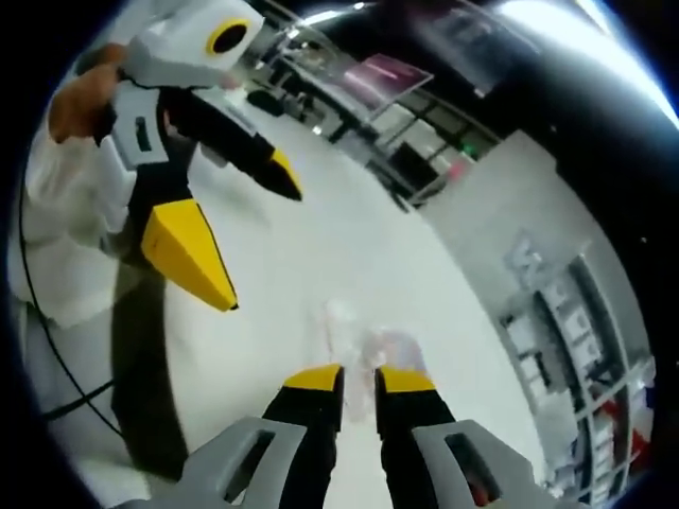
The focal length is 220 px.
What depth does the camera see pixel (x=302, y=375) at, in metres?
approximately 0.090m
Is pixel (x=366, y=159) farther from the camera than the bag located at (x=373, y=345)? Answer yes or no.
yes
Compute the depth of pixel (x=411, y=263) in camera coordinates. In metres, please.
approximately 0.442m
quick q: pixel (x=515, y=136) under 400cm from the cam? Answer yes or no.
yes
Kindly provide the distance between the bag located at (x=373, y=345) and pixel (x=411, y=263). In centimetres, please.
approximately 27.2cm
